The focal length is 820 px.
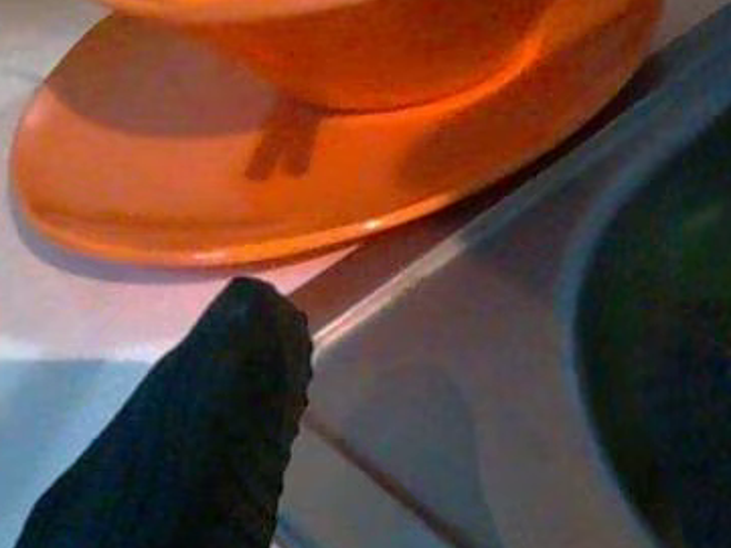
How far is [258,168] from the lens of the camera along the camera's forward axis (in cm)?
25.8

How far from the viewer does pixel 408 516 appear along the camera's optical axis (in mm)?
148

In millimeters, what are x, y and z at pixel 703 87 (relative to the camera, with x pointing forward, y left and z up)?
(252, -108, 60)

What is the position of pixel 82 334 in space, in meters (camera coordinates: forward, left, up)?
(0.218, 0.074, -0.016)

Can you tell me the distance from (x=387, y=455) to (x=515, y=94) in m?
0.140

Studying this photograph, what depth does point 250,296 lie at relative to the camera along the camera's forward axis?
0.097 meters

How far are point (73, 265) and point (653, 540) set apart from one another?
0.180 meters

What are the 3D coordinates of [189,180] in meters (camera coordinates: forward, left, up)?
(0.260, 0.055, 0.029)

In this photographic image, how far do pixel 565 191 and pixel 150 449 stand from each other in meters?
0.169

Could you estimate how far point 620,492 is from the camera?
5.71 inches

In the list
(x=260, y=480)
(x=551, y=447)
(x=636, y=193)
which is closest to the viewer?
(x=260, y=480)

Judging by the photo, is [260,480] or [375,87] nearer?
[260,480]

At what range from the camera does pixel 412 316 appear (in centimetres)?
19.2

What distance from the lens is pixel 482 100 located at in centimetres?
25.8

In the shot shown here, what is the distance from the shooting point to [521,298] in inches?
7.50

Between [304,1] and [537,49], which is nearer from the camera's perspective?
[304,1]

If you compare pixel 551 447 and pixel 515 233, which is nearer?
pixel 551 447

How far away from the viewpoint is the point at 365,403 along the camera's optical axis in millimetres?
173

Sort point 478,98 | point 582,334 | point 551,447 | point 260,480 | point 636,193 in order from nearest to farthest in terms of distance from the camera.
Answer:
point 260,480 → point 551,447 → point 582,334 → point 636,193 → point 478,98

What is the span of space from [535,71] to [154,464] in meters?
0.222

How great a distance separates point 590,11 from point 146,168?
160mm

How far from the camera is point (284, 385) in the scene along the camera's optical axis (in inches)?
3.84

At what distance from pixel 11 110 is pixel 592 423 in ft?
0.957
